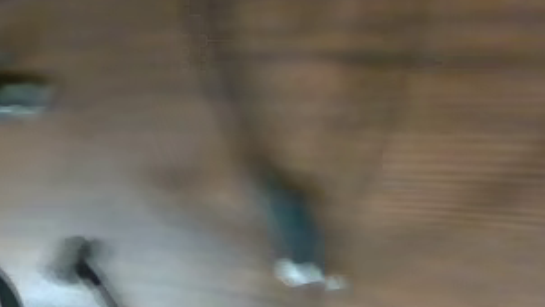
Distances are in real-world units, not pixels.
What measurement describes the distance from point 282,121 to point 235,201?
0.03m

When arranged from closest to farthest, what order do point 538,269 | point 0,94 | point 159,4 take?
point 538,269 → point 159,4 → point 0,94

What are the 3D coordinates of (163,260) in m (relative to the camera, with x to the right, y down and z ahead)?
(-0.038, 0.037, 0.200)

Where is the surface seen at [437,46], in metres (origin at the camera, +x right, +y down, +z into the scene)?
(0.040, -0.027, 0.160)

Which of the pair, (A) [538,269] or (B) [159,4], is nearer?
(A) [538,269]

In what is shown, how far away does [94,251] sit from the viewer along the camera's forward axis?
0.21 m

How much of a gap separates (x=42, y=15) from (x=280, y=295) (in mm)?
127

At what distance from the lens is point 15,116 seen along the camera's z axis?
212mm

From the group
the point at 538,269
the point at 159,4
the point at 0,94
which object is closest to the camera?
the point at 538,269

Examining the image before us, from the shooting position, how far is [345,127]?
171 mm

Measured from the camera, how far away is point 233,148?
184 mm

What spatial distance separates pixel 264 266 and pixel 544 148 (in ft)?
0.27

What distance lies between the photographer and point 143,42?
188mm

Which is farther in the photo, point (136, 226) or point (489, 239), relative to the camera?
point (136, 226)

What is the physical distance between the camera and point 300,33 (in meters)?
0.17

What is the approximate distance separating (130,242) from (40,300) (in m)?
0.06

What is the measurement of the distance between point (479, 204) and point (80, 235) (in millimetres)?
133

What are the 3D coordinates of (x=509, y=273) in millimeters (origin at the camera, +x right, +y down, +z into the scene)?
(59, 31, 164)

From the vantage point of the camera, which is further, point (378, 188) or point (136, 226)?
point (136, 226)

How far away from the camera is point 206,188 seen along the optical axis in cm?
18.9

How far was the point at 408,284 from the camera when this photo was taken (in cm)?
17.3

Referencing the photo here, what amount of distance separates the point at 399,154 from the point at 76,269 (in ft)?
0.41

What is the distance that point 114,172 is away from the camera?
20.1 cm
